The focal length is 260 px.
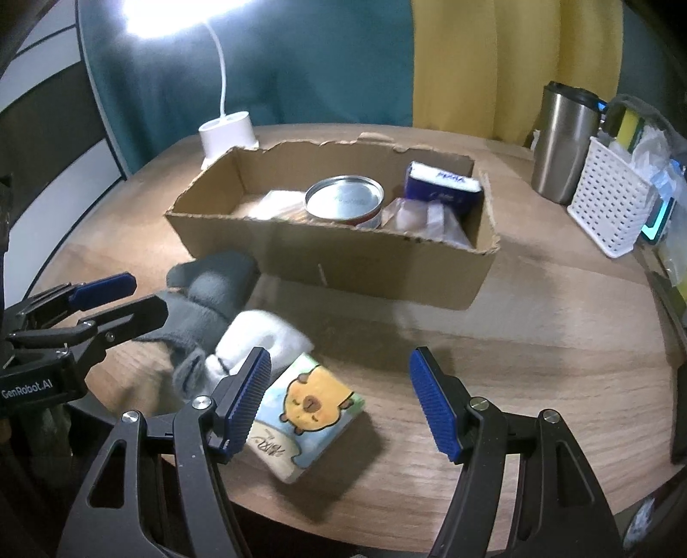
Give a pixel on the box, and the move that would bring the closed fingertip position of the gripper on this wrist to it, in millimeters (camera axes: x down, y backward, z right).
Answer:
(343, 262), offset (-48, -43, 0)

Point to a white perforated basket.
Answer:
(612,206)

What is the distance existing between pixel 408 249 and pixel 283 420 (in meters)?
0.116

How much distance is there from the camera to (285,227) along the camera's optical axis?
158 mm

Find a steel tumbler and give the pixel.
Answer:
(566, 142)

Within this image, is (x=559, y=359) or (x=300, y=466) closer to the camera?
(x=300, y=466)

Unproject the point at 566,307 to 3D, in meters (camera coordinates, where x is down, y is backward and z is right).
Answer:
(0.025, -0.169, 0.196)

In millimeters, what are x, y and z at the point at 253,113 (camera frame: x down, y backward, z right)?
(-381, -497, -204)

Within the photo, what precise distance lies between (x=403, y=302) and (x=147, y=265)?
278mm

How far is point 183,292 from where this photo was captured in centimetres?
20.0

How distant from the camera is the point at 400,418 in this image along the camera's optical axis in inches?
5.49

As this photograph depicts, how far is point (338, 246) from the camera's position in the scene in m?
0.161

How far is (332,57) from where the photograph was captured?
36.1 centimetres

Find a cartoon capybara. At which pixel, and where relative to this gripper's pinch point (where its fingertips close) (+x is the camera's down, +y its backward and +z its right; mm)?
(309, 412), offset (32, 6, -18)

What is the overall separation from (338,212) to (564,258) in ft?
0.785

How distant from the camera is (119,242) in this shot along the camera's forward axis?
283mm

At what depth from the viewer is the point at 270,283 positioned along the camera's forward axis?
214 mm

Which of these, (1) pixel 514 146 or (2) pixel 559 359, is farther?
(1) pixel 514 146

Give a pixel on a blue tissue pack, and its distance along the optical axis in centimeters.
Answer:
(442, 186), 17.3 centimeters

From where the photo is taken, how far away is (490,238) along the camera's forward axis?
140mm

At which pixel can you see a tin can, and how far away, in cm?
(345,201), 17.4 cm

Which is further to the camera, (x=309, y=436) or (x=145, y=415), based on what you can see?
(x=145, y=415)

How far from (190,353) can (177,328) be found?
0.064 ft
